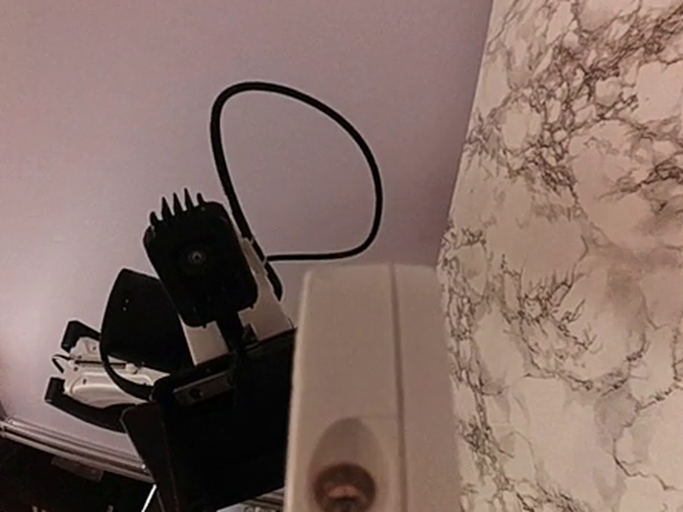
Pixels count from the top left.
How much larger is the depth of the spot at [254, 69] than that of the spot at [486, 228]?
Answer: about 19.3 cm
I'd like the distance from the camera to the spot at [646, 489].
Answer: about 21.6 cm
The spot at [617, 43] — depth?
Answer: about 32.8 cm
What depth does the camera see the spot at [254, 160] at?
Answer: about 77.2 cm
